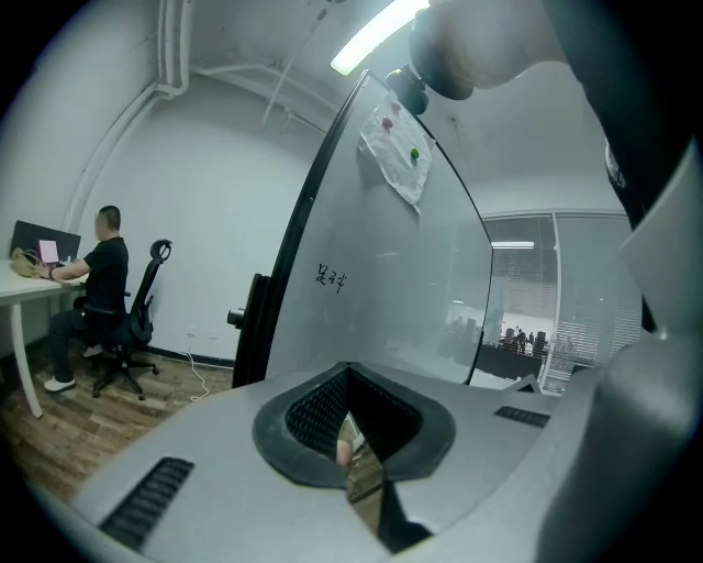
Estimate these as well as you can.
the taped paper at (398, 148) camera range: 11.1 inches.
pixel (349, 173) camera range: 9.1 inches.
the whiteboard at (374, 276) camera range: 10.9 inches.
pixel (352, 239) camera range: 9.6 inches.
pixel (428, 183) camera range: 13.7 inches.
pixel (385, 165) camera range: 10.5 inches.
